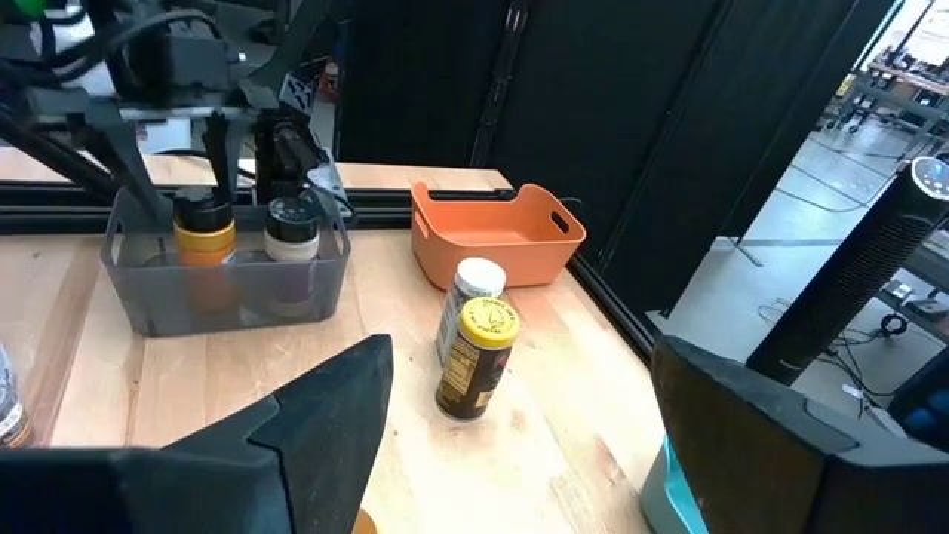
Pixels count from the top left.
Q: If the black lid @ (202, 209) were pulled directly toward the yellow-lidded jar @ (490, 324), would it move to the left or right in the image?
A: Right
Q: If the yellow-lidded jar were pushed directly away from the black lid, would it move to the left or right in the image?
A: Right
